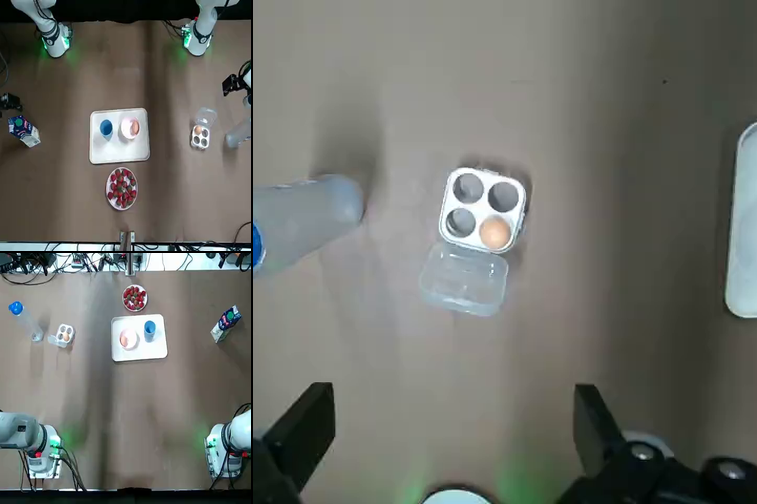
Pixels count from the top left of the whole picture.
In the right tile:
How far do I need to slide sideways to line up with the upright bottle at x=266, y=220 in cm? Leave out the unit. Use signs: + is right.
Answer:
-18.9
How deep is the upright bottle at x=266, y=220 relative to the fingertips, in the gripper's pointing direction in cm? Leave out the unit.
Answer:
22.1
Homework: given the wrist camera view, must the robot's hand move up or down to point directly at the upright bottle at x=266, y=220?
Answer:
up
